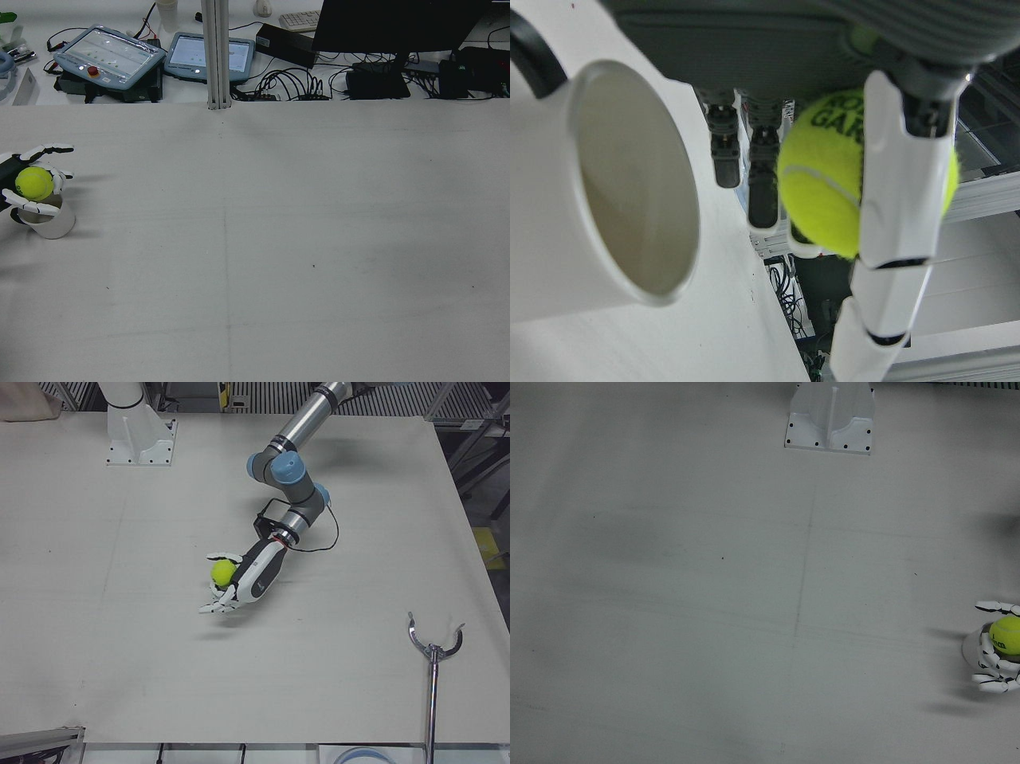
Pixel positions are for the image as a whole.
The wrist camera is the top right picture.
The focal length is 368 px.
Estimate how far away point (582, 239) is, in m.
0.109
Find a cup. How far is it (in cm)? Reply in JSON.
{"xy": [613, 199], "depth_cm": 16.1}
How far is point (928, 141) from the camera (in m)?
0.070
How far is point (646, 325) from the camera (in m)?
0.290
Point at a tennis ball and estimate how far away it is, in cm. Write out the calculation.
Location: (829, 184)
Opposite edges: (817, 243), (822, 98)
Size in pixels = √((822 − 817)² + (243 − 98)²) = 145 px
Actual size ≈ 4.1 cm
Distance from the camera = focal length × actual size / size in pixels = 368 × 4.1 / 145 = 10.4 cm
